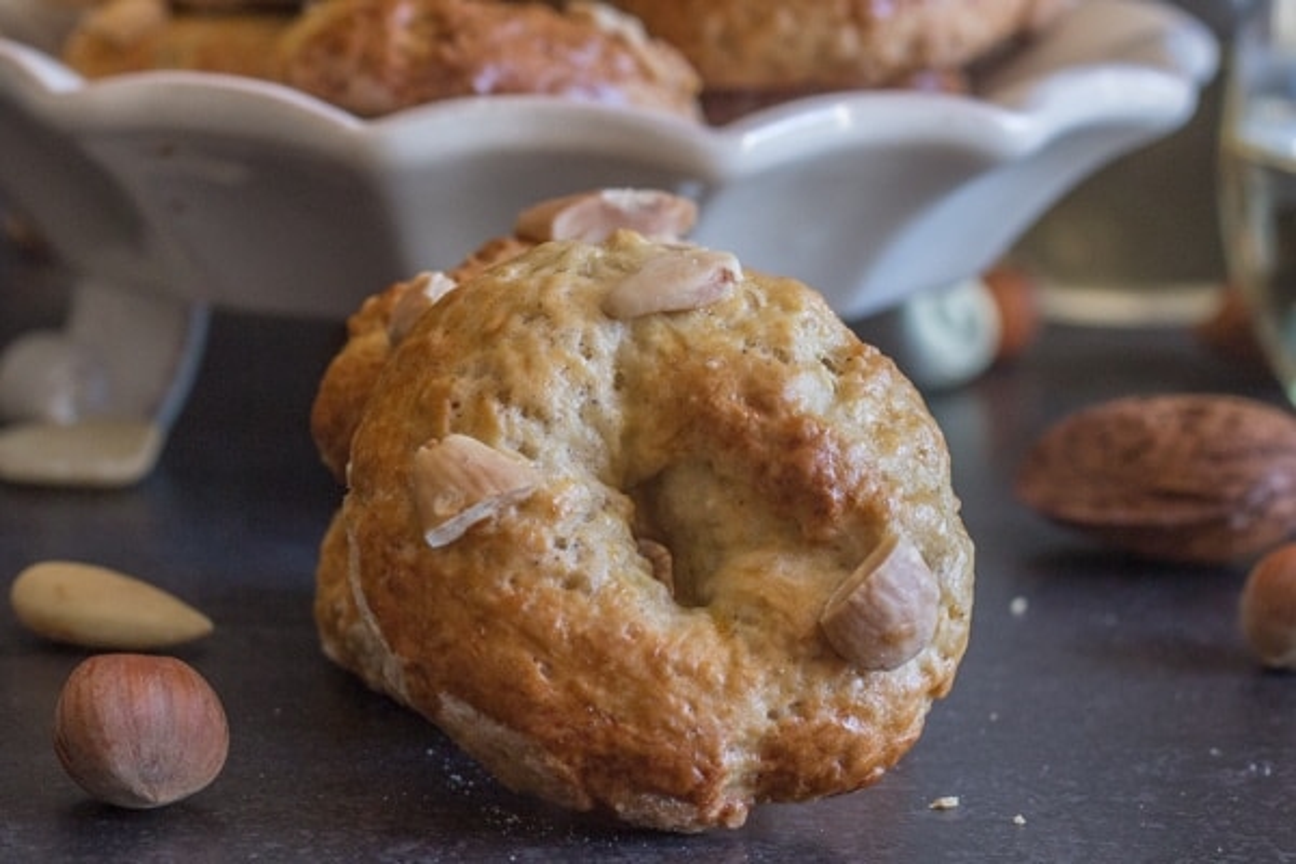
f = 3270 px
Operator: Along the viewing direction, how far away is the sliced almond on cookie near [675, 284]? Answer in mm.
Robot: 335
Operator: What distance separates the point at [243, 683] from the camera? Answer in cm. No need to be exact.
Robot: 38
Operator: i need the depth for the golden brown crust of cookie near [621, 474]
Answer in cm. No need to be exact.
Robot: 33
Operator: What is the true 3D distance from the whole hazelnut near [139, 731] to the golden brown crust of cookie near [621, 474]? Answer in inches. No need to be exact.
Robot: 2
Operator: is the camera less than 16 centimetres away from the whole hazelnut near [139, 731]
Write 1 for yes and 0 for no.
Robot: 0
